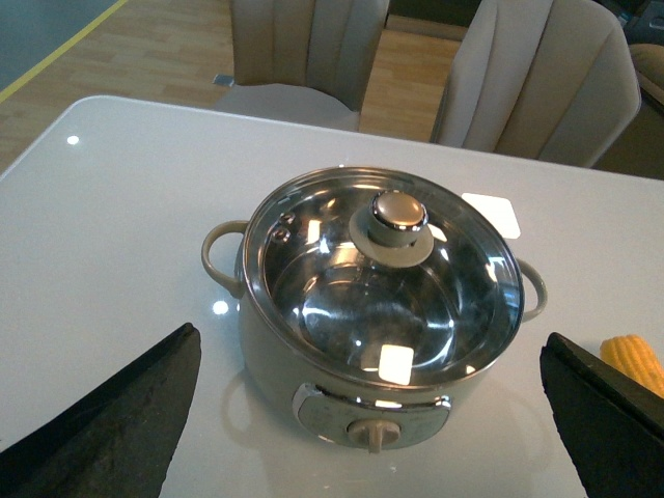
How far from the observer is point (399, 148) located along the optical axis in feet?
2.43

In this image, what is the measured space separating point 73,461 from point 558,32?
1.26 m

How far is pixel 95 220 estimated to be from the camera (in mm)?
536

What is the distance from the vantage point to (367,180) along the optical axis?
1.385 ft

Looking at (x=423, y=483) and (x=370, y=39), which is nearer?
(x=423, y=483)

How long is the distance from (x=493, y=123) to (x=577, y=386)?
116.5 centimetres

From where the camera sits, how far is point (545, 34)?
3.322 feet

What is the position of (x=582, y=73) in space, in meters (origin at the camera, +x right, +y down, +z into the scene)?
(0.634, -0.458, 1.033)

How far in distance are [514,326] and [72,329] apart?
424mm

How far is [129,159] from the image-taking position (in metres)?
0.63

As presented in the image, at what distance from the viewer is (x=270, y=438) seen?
1.250ft

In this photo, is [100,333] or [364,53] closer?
[100,333]

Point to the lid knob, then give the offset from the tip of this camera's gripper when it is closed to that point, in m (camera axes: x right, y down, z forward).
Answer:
[399, 214], offset (0.042, -0.051, 0.203)

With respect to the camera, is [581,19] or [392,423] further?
[581,19]

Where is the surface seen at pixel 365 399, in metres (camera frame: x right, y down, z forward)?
(0.024, 0.099, 0.284)

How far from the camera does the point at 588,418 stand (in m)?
0.08

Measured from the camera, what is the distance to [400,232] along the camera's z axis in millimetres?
301

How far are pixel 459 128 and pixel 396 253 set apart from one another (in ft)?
2.87
